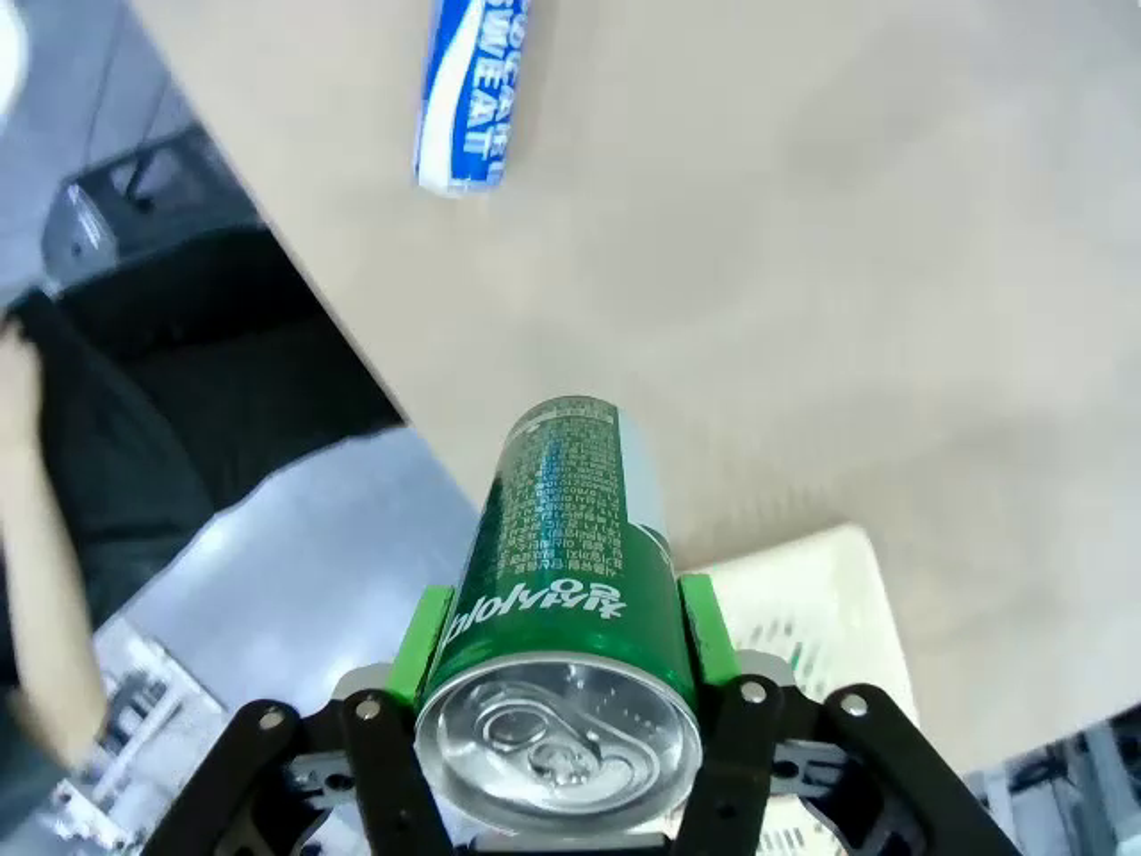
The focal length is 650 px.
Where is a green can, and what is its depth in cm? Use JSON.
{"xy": [564, 616], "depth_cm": 10.5}
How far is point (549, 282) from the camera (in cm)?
39.0
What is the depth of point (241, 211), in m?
1.277
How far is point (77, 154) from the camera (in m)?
1.327
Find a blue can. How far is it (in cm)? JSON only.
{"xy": [476, 93], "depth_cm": 30.2}
